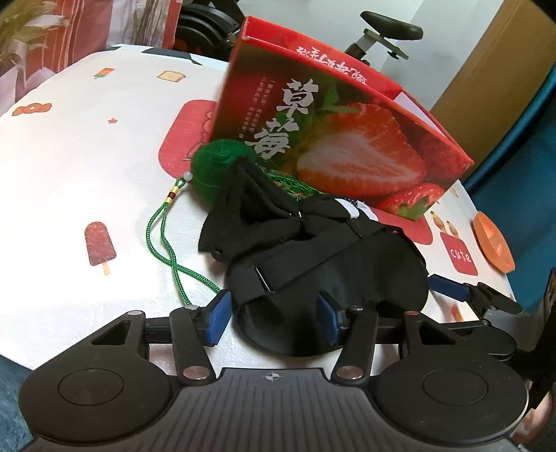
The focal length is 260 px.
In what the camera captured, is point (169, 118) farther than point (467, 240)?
No

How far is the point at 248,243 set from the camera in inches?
6.35

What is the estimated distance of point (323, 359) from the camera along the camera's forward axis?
158 millimetres

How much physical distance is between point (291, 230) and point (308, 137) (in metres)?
0.102

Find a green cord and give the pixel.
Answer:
[166, 243]

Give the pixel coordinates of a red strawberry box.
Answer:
(333, 138)

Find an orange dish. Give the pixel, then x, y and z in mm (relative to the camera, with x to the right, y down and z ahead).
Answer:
(493, 247), at (430, 26, 373)

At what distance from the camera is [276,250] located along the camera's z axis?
0.167 m

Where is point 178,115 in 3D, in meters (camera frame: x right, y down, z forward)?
(-0.115, -0.143, 0.276)

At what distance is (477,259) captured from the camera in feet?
1.241

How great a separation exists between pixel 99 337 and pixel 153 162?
0.187m

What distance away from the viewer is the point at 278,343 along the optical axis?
146mm

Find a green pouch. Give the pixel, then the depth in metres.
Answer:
(218,167), 0.178 metres

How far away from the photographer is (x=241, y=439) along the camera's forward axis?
3.7 cm

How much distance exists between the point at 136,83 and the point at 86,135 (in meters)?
0.148

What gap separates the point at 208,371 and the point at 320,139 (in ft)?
0.718

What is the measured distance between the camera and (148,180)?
0.204m

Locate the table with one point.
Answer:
(87, 167)

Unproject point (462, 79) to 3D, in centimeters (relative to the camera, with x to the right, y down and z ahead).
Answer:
(59.2, -48.6, 54.1)

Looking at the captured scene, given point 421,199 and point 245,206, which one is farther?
point 421,199

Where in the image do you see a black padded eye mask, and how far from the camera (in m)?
(333, 274), 0.186 m

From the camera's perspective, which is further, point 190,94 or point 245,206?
point 190,94

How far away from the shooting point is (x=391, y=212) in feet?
1.053
